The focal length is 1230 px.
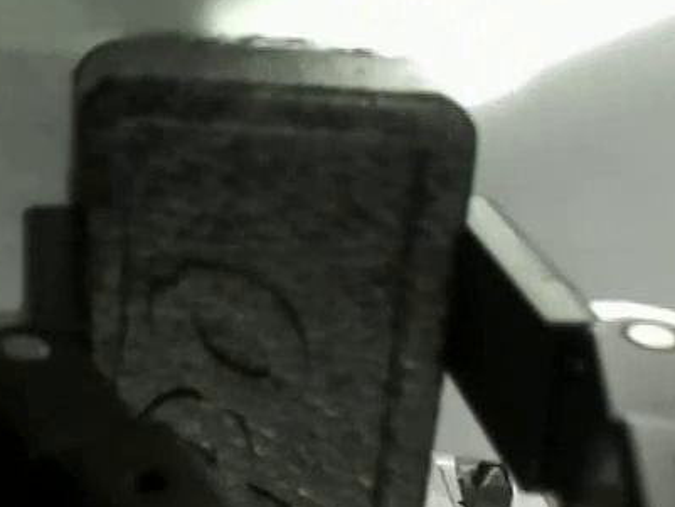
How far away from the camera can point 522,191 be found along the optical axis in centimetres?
21.7

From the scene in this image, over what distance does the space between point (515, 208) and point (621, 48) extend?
3.1 cm

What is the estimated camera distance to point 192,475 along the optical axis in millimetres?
97

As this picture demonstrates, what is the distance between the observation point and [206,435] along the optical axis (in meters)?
0.165

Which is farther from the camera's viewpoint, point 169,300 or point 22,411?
point 169,300

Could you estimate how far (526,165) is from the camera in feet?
0.707

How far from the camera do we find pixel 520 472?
15.0 centimetres

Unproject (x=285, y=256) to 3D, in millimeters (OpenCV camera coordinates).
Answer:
(-7, 0, 161)

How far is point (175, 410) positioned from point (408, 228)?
0.038m

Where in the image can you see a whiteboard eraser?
(293, 204)

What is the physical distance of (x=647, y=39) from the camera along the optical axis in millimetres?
209

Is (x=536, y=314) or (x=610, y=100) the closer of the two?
(x=536, y=314)

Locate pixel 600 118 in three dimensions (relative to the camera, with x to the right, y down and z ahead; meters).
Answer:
(0.041, -0.022, 0.213)

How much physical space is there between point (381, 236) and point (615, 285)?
0.074 m

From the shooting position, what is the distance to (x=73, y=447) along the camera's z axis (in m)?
0.099

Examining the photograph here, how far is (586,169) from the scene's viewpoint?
0.709 ft

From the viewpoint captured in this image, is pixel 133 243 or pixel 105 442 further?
pixel 133 243
